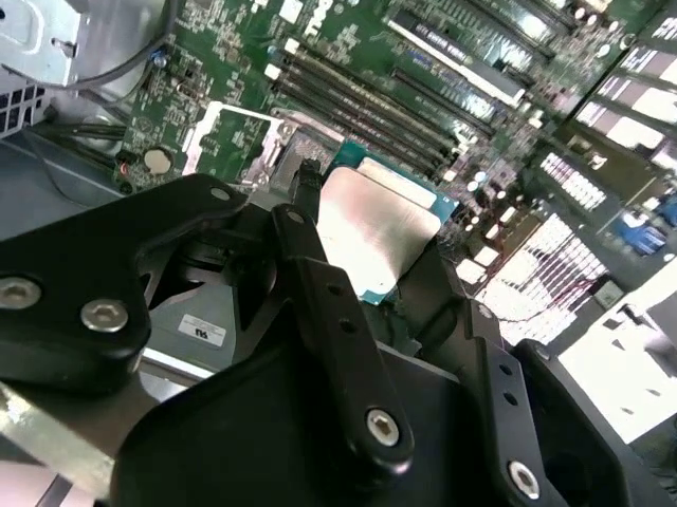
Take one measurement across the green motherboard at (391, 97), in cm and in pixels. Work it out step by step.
Physical size ≈ 32.7 cm
Opposite edges: (138, 97), (584, 97)
Size in pixels = 584 - 138 = 446 px
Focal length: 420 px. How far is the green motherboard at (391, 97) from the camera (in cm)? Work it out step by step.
Depth = focal length × physical size / size in pixels = 420 × 32.7 / 446 = 30.8 cm
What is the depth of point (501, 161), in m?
0.329
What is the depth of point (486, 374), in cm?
8.7
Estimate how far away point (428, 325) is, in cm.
13.2
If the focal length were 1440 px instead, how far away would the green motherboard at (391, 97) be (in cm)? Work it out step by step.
Depth = focal length × physical size / size in pixels = 1440 × 32.7 / 446 = 105.6 cm
